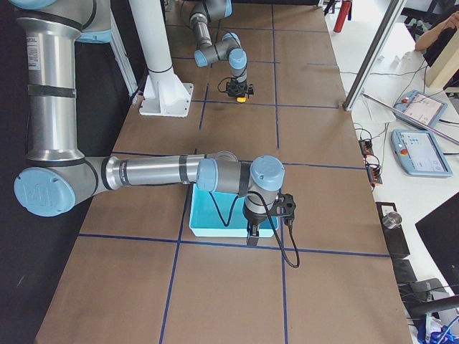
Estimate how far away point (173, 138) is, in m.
1.320
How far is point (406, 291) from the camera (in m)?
0.999
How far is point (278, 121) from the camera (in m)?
1.398
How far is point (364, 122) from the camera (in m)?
1.540
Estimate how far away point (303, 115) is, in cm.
141.9
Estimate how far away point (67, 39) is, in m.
0.554
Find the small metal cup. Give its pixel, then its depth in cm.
(391, 219), 108.6 cm
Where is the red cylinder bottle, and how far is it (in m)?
(341, 17), 2.026 m
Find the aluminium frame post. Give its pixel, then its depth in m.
(394, 11), 1.018 m
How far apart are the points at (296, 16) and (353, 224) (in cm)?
172.2
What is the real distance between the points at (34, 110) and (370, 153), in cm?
140.6
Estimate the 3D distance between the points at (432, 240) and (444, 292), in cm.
23.0
